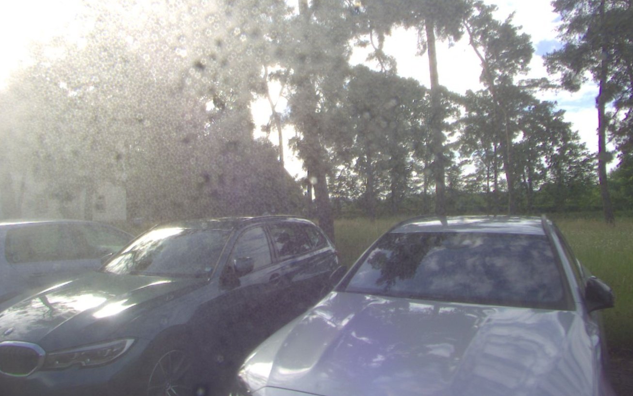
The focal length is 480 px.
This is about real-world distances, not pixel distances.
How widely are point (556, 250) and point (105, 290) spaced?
3331 mm

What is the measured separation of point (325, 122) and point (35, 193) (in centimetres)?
5389

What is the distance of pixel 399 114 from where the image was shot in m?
12.4

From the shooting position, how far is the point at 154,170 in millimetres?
24114

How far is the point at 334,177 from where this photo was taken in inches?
474

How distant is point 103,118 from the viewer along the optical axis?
77.5ft

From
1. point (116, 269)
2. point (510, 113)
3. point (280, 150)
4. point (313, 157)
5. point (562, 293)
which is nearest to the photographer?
point (562, 293)

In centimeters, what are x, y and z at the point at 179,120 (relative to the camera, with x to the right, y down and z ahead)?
(-258, -140, 881)

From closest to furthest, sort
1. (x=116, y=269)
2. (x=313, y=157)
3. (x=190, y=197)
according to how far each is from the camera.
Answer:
1. (x=116, y=269)
2. (x=313, y=157)
3. (x=190, y=197)

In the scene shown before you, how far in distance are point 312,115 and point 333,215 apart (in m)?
5.35

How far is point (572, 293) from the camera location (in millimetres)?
2930

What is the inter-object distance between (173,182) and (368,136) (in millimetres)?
27637

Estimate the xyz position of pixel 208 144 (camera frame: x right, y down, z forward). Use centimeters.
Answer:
(-536, -256, 2326)

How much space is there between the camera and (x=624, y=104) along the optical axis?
45.9 metres

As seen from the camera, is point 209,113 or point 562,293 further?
point 209,113

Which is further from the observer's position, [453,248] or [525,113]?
[525,113]

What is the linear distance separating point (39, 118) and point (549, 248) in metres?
30.7

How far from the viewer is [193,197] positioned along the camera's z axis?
24.4 meters

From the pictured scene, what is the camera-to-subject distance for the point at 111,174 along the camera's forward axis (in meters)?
33.2

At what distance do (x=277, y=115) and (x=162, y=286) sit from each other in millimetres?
6275

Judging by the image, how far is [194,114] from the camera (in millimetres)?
8847

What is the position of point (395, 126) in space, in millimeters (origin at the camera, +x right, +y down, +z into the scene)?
(1954, -1734, 12355)

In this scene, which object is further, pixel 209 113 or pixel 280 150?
pixel 280 150
